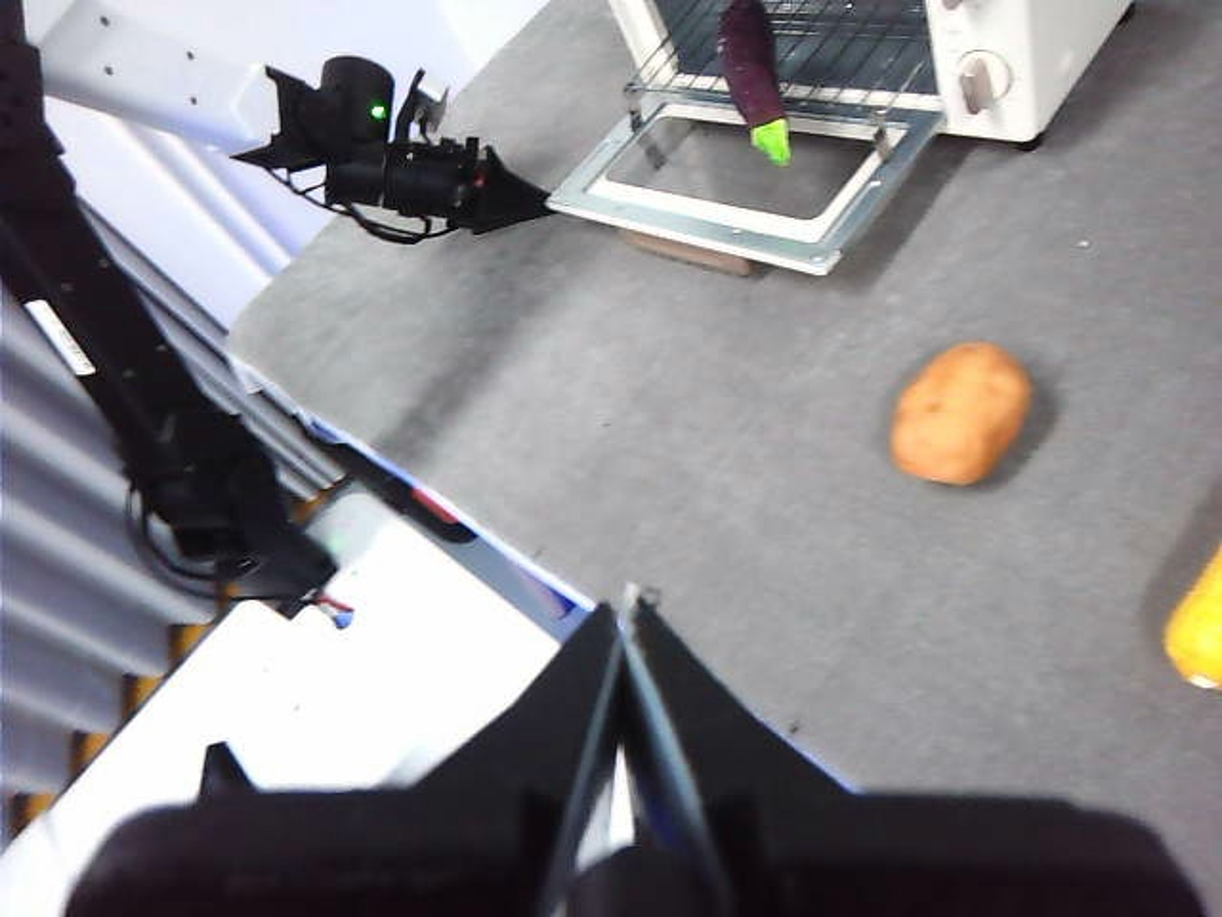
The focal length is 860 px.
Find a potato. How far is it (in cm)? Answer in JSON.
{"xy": [959, 409], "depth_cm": 46.4}
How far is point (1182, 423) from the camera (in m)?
0.467
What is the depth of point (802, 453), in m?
0.554
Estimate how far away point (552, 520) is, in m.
0.604
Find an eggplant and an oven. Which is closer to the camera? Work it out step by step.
Eggplant: at (749, 73), depth ≈ 62.3 cm
Oven: at (955, 46), depth ≈ 55.7 cm
Compare the depths: 55.7 < 62.3
Closer: oven
